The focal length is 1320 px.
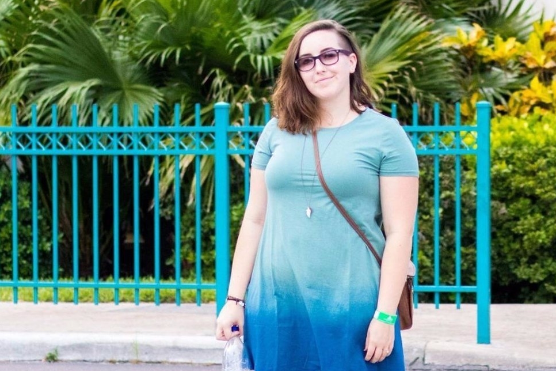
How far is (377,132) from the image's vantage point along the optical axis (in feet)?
14.1

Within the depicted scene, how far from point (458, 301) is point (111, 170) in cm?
466

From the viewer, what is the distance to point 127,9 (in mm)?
12788

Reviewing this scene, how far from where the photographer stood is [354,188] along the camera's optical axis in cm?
425

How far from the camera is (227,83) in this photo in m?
12.6

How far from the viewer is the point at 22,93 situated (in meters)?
12.7

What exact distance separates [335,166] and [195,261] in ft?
23.0

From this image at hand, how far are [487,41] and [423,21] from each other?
157cm

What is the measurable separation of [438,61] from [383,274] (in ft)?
30.2

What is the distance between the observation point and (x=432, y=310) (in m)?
11.4

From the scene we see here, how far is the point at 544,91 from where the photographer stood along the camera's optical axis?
1392cm

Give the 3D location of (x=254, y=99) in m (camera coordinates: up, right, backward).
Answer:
(0.80, -0.22, -12.30)

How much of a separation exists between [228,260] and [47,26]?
3934mm

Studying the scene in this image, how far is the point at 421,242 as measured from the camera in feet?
40.2

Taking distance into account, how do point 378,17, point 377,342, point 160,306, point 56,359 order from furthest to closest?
1. point 378,17
2. point 160,306
3. point 56,359
4. point 377,342

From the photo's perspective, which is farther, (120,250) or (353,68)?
(120,250)

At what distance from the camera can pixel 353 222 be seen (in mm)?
4257

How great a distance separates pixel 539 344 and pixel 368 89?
5571mm

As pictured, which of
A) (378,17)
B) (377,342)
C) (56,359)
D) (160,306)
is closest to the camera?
(377,342)

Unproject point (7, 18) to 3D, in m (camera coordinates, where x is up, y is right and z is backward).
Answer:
(1.68, -2.71, -13.16)

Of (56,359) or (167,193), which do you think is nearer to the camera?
(56,359)

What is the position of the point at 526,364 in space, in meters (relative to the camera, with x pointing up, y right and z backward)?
(-1.24, 1.72, -9.22)
